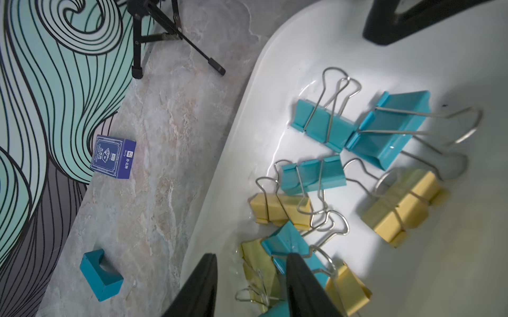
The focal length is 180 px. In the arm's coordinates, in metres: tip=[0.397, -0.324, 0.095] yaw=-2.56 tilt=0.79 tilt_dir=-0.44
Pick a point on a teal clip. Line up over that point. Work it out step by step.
Teal clip: at (285, 242)
Going straight down, the gripper lands at: (285, 238)
Offset right in the picture ≈ 0.000 m
Offset up in the picture ≈ -0.004 m
Picture right, in the arm's axes = (cos(yaw), sin(yaw)) = (cos(-2.56), sin(-2.56)) = (-0.836, -0.549)
Picture up, in the arm's axes = (-sin(yaw), cos(yaw)) = (0.549, -0.836)
Move = offset right × picture right + offset up × picture up = 0.000 × (-0.836, -0.549) + (-0.004) × (0.549, -0.836) = (-0.002, 0.003) m
Goal = tip + move = (0.397, -0.324) + (-0.002, 0.003) = (0.395, -0.321) m
Length of the move = √((-0.002)² + 0.003²) = 0.004 m
Lined up to begin with (within 0.02 m)? 0.004 < 0.02, so yes
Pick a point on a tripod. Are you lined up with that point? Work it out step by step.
Tripod: at (154, 36)
Going straight down, the gripper lands at: (285, 238)
Offset right in the picture ≈ -0.182 m
Offset up in the picture ≈ 0.249 m
Picture right, in the arm's axes = (cos(yaw), sin(yaw)) = (cos(-2.56), sin(-2.56)) = (-0.836, -0.549)
Picture up, in the arm's axes = (-sin(yaw), cos(yaw)) = (0.549, -0.836)
Move = offset right × picture right + offset up × picture up = -0.182 × (-0.836, -0.549) + 0.249 × (0.549, -0.836) = (0.289, -0.108) m
Goal = tip + move = (0.397, -0.324) + (0.289, -0.108) = (0.686, -0.432) m
Length of the move = √(0.289² + (-0.108)²) = 0.309 m
Lined up (within 0.02 m)? 0.309 ≥ 0.02, so no
